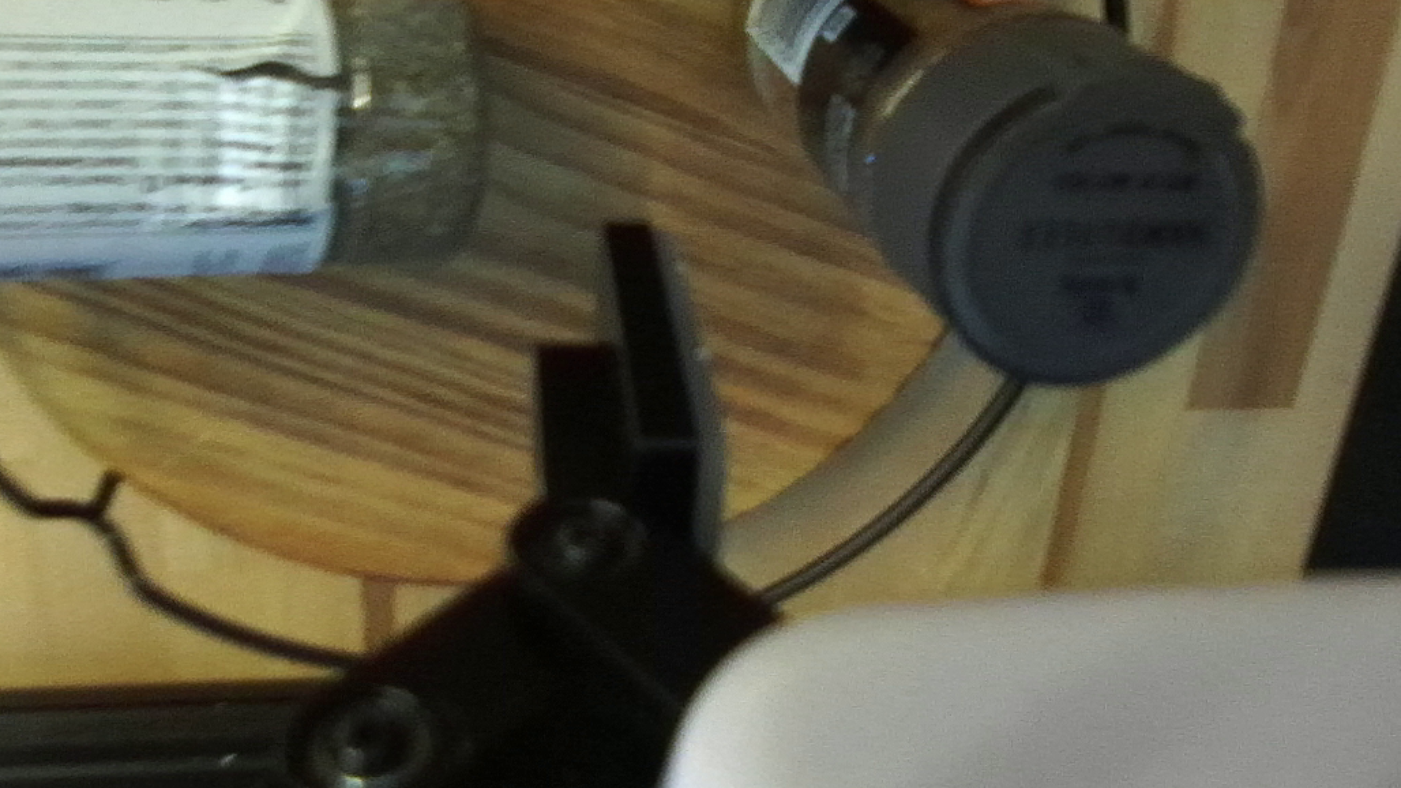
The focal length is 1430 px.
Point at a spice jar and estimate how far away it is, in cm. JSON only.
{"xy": [1029, 154], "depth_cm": 17.1}
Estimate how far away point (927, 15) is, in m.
0.20
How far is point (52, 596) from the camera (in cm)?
35.5
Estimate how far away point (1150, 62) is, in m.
0.18
